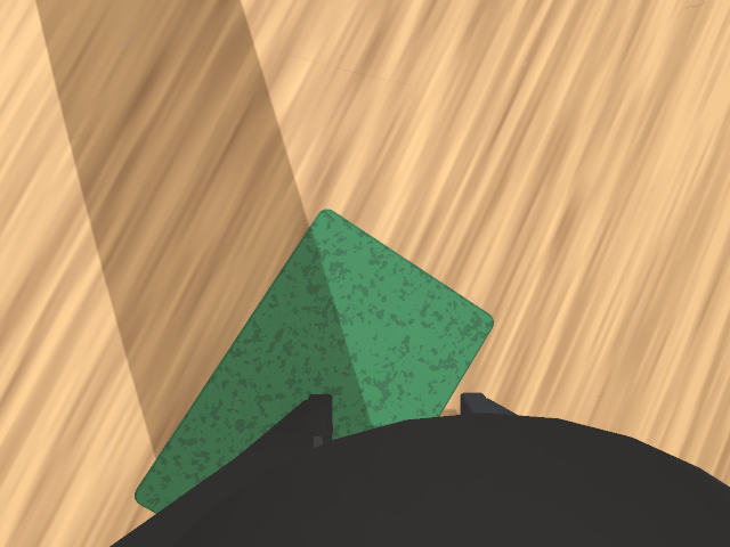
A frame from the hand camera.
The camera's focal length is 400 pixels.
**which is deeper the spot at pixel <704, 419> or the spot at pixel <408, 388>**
spot at pixel <704, 419>

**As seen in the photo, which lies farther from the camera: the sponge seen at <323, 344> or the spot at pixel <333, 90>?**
spot at pixel <333, 90>

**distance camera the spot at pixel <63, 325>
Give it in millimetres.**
157

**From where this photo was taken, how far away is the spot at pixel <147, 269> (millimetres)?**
162

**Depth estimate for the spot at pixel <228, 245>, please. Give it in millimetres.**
166

